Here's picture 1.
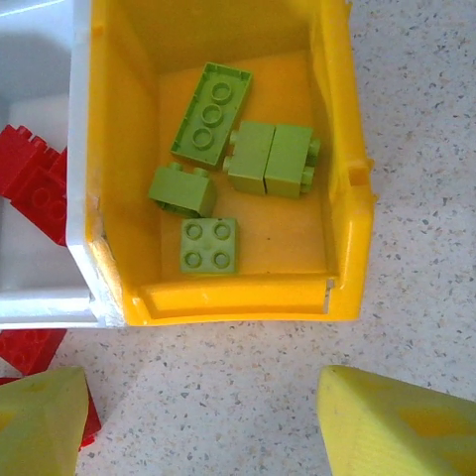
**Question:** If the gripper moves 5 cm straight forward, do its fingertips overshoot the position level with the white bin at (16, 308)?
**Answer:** no

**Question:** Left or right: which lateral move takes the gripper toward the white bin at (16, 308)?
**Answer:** left

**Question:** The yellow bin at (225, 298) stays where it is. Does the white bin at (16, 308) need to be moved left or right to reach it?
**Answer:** right

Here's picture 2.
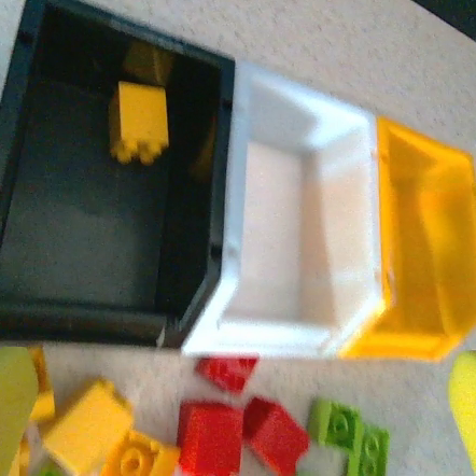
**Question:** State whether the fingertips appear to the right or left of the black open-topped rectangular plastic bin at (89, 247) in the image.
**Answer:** right

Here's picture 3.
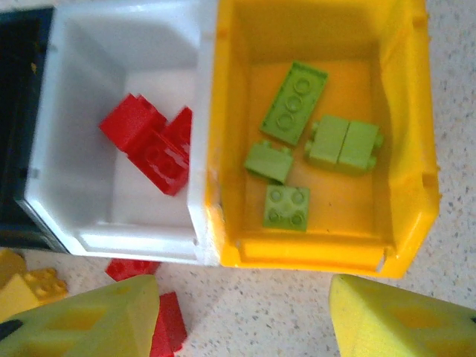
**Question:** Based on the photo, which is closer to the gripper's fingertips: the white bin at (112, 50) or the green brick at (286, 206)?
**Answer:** the green brick

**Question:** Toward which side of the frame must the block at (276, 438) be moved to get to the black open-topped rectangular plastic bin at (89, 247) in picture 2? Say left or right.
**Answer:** left

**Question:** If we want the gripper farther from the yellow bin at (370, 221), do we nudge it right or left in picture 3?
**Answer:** left

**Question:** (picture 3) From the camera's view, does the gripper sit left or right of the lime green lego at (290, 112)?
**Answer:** left

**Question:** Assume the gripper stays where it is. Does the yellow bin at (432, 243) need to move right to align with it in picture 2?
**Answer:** no

